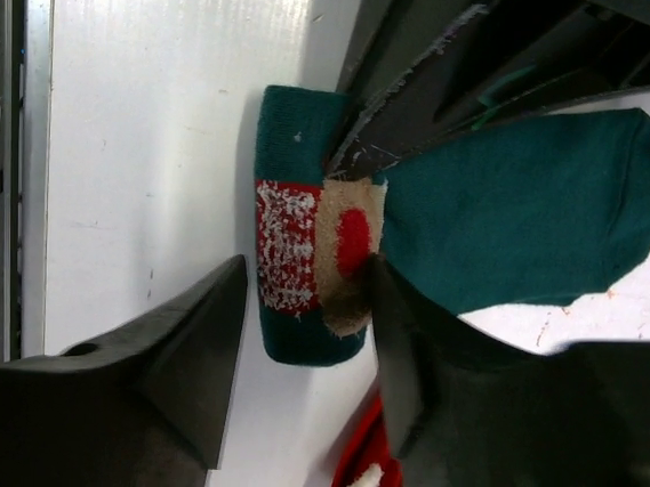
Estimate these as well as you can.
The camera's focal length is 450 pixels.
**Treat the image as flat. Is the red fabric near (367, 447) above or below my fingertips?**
In the image, the red fabric near (367, 447) is below the fingertips.

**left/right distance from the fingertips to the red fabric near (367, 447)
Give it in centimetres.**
2.5 cm right, more or less.

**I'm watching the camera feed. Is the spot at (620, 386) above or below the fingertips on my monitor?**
The spot at (620, 386) appears below the fingertips in the photo.

